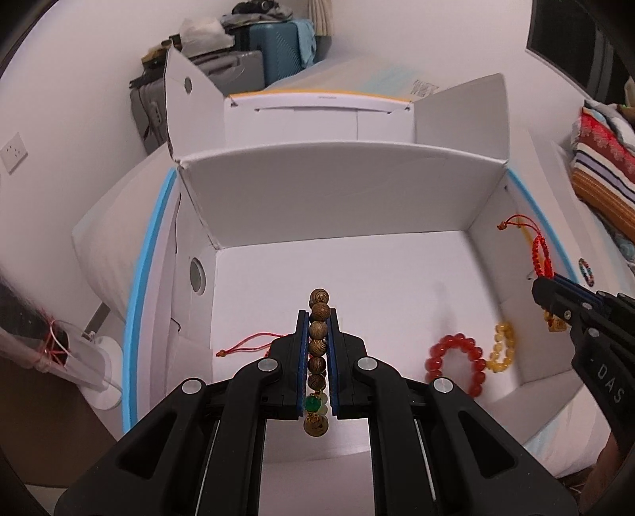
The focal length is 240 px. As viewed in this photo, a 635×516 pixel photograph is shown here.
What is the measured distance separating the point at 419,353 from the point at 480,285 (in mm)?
124

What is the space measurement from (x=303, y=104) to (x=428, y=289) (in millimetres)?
340

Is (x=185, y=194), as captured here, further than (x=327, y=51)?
No

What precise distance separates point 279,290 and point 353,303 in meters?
0.073

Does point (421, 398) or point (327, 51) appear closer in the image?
point (421, 398)

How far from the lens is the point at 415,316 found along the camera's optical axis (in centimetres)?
22.6

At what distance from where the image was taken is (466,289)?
0.244m

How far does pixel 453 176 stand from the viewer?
0.211 metres

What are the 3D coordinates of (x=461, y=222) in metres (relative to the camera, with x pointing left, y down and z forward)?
(-0.191, -0.050, 0.277)

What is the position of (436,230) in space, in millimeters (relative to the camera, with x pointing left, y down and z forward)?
(-157, -39, 288)

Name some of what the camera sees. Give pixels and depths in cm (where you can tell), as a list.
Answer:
- brown wooden bead bracelet (318,337)
- yellow bead bracelet (502,349)
- open white box (337,191): 21.7 cm
- red bead bracelet (455,363)

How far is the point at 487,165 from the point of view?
0.653ft

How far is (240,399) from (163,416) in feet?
0.077

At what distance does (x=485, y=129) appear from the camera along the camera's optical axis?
0.712 ft

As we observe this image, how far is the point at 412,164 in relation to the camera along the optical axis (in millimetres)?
199

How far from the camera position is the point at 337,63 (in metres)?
0.808

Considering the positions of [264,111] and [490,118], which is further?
[264,111]

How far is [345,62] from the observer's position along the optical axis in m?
0.827
